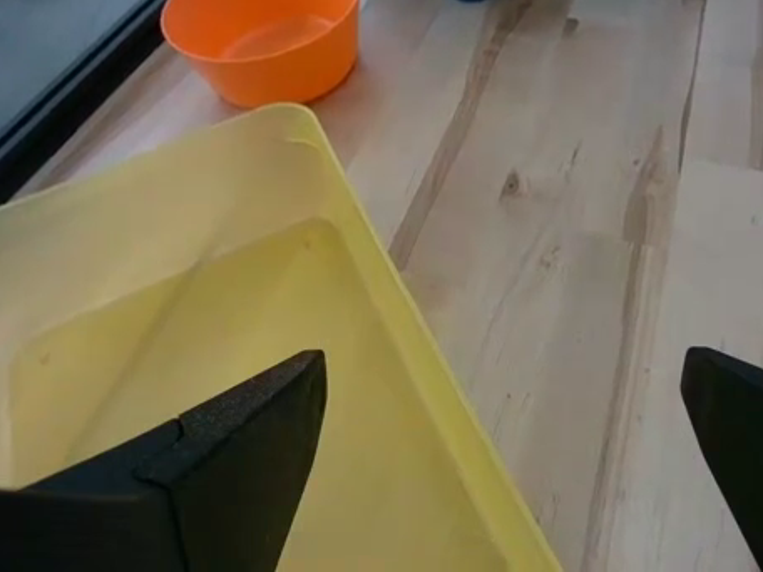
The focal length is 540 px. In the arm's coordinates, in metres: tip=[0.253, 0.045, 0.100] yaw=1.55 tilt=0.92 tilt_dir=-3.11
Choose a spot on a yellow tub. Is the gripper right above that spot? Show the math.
Yellow tub: at (122, 293)
Spot straight below the gripper: (506, 460)
Offset right in the picture ≈ -0.184 m
Offset up in the picture ≈ 0.095 m
Picture right, in the arm's axes = (cos(yaw), sin(yaw)) = (cos(1.55), sin(1.55)) = (0.021, 1.000)
Picture up, in the arm's axes = (-sin(yaw), cos(yaw)) = (-1.000, 0.021)
Move = offset right · picture right + offset up · picture up = -0.184 · (0.021, 1.000) + 0.095 · (-1.000, 0.021) = (-0.099, -0.182) m
Target = tip + move = (0.253, 0.045) + (-0.099, -0.182) = (0.154, -0.137) m
Distance to move = √((-0.099)² + (-0.182)²) = 0.207 m
Lined up (within 0.02 m)? 0.207 ≥ 0.02, so no
